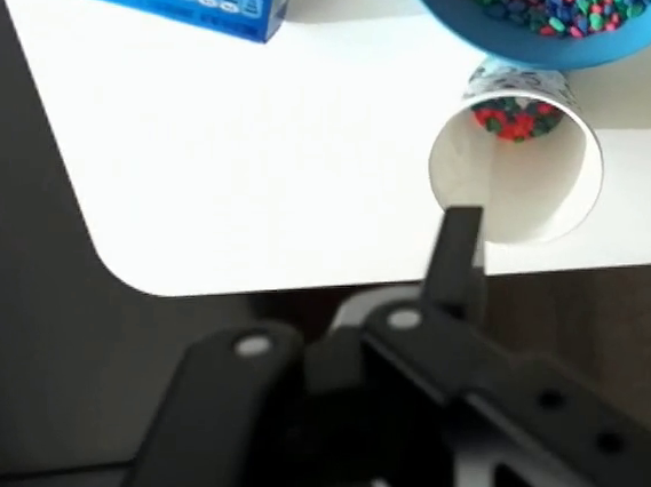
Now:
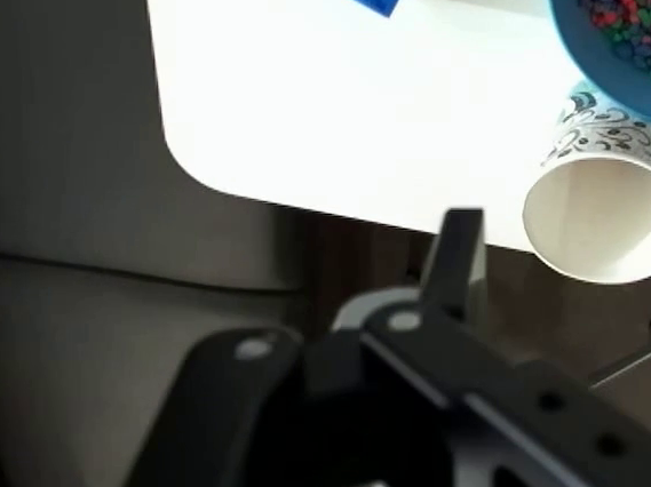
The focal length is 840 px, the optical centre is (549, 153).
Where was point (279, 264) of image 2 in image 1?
hidden
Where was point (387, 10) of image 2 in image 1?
[261, 36]
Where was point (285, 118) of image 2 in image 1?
[206, 194]
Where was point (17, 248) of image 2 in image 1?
[17, 464]
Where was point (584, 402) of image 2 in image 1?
on the gripper
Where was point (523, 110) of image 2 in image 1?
[433, 118]
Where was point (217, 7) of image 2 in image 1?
[111, 95]
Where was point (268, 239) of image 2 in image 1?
hidden
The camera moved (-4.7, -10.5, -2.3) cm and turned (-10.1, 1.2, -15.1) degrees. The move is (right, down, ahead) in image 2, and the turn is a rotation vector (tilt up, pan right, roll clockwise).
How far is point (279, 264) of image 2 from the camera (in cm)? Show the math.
Match in image 1: hidden, so can't triangulate
Depth ≈ 105.1 cm
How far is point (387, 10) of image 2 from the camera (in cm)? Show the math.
Match in image 1: (261, 36)
Lens distortion: small
Corrected for the turn = (261, 36) rotated by (10.1, -1.2, 15.1) degrees = (289, -199)
Parallax in y = -199 - 10 = -209 px
Pixels from centre = -199 - 153 = -352 px
Depth = (focal length · move down - pixels from centre · move ahead) / parallax = (840 · (-10.5) - (-352) · (-2.3)) / (-209) = (-8820 - 809.6) / (-209) = -9629.6 / (-209) = 46.1 cm
